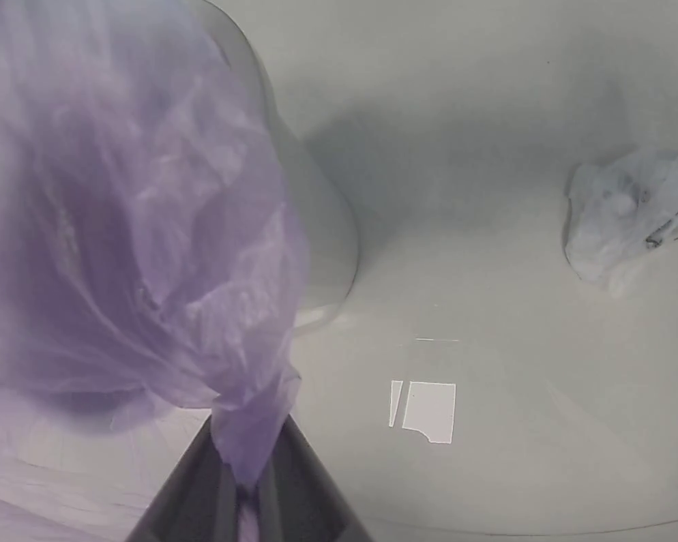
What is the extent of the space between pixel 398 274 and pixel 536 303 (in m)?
0.123

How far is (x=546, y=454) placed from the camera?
0.281 meters

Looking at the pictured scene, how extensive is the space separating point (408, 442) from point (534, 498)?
0.128 meters

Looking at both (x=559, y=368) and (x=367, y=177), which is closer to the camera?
(x=559, y=368)

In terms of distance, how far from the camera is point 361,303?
0.338 meters

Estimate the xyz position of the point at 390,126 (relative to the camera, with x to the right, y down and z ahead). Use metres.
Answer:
(0.055, -0.140, 0.336)

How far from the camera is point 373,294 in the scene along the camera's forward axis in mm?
335

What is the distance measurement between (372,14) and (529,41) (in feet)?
0.563

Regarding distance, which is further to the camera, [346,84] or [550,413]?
[346,84]

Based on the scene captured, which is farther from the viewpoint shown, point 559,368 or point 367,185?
point 367,185

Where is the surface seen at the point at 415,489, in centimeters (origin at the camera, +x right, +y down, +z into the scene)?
(7.8, 20.2, 31.0)

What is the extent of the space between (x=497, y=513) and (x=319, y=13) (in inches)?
21.82

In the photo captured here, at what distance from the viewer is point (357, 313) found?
33.9 centimetres

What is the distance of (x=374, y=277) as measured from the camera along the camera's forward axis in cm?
33.6

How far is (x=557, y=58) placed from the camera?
0.289m

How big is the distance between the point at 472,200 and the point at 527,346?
0.440 ft

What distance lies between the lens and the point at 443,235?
320 millimetres

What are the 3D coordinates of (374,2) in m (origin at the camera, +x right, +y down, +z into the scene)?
(0.055, -0.301, 0.341)

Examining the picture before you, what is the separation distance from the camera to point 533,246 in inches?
11.68

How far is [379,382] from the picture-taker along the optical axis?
32.8 centimetres

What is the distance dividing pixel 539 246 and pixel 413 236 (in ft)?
0.367
